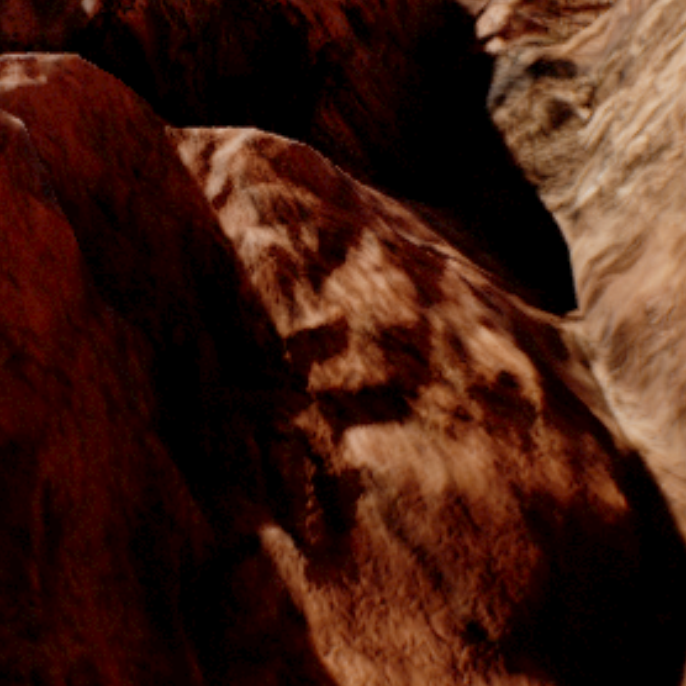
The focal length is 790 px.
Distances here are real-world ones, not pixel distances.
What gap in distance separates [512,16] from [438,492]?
42.4ft

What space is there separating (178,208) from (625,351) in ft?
18.3

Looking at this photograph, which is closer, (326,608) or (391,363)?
(326,608)

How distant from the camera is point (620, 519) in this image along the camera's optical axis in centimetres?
763

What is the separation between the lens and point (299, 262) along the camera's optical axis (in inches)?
357

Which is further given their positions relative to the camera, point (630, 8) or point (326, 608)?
point (630, 8)

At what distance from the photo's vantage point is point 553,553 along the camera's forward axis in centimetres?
732

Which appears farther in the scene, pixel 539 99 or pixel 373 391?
pixel 539 99

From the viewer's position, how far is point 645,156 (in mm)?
11012

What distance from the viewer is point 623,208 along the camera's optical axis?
11.2m

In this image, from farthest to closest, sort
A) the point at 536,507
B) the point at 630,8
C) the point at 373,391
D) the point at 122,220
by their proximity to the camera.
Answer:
the point at 630,8
the point at 122,220
the point at 373,391
the point at 536,507

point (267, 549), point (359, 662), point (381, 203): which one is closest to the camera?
point (359, 662)

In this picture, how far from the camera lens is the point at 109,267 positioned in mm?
8951

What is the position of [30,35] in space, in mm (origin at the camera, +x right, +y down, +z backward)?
(-4936, -4860, -11360)

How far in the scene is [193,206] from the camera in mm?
9728

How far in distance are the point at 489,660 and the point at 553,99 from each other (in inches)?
411

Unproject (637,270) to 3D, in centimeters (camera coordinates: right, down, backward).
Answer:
(351, -98, -1038)

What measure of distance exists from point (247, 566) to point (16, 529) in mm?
1927

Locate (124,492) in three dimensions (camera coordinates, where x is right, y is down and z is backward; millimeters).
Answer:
(-1860, 1228, -6730)

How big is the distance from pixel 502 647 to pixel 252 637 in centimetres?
187

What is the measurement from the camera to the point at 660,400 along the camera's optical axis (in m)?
9.47

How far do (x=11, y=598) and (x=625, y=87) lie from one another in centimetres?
1126

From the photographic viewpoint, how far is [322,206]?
32.9 feet
